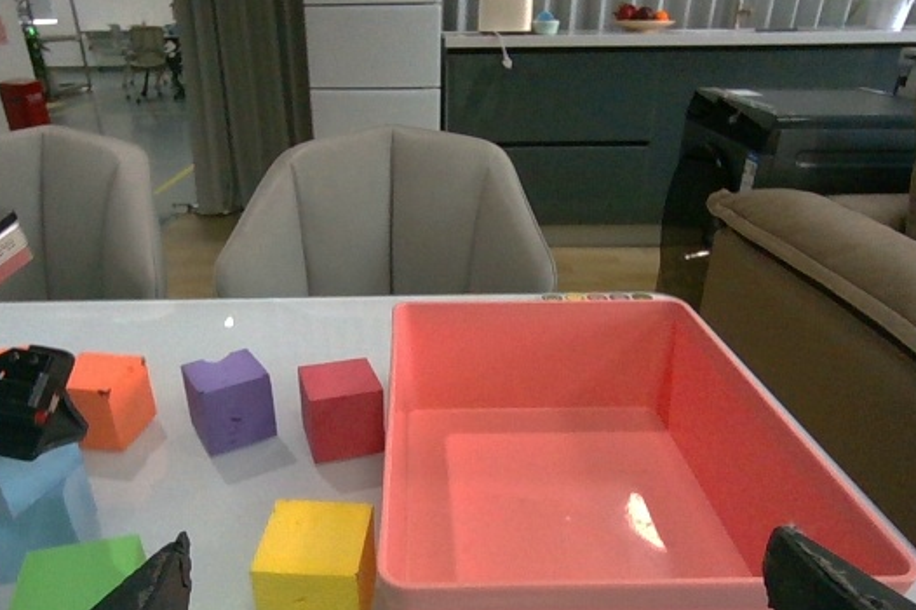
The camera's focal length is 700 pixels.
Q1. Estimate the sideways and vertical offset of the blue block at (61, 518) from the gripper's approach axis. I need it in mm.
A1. 221 mm left / 220 mm down

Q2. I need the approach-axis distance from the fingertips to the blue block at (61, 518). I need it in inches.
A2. around 10.5 in

